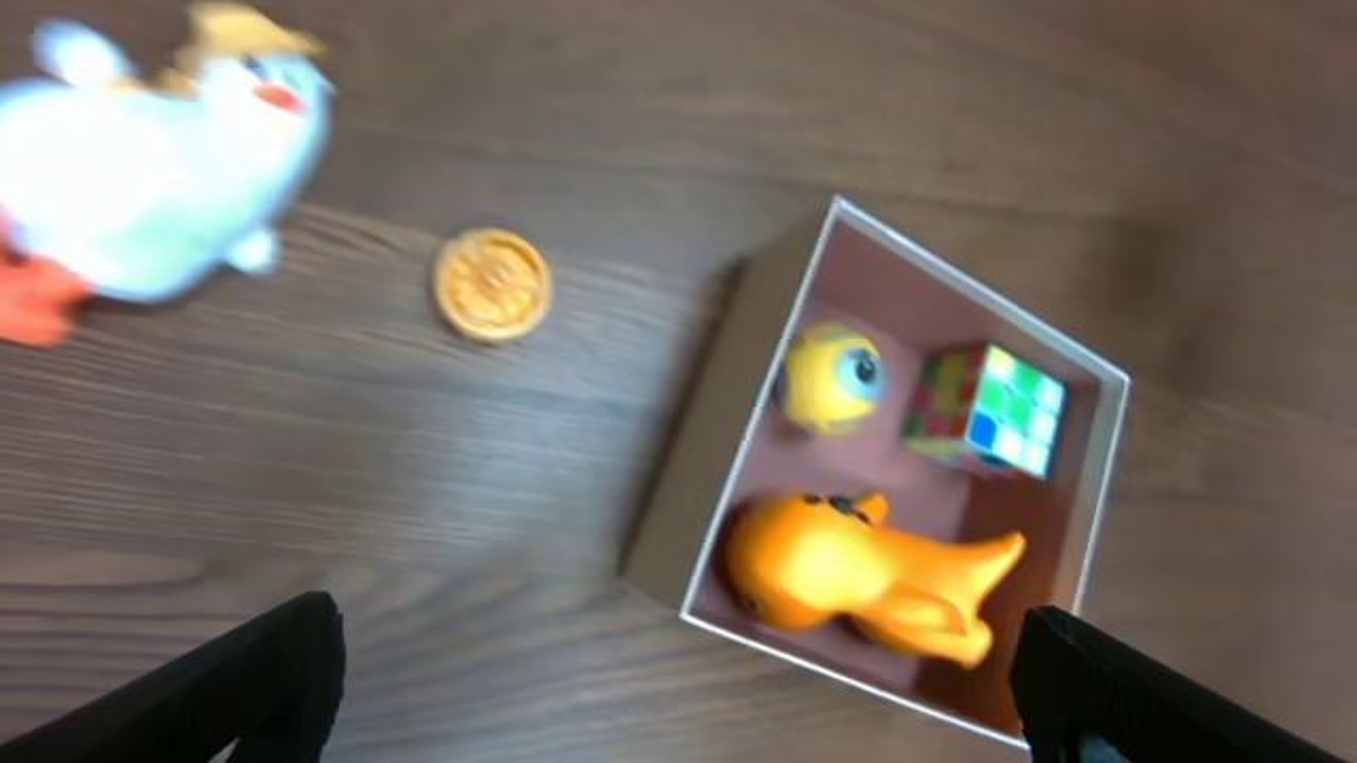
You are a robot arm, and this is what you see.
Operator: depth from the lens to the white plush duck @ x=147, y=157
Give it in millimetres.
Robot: 240
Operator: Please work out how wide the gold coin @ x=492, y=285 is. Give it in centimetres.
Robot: 5.3
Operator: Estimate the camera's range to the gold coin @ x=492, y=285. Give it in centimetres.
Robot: 31.7
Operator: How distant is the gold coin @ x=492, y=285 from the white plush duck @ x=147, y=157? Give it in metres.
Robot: 0.132
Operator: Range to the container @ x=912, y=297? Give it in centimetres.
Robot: 35.6
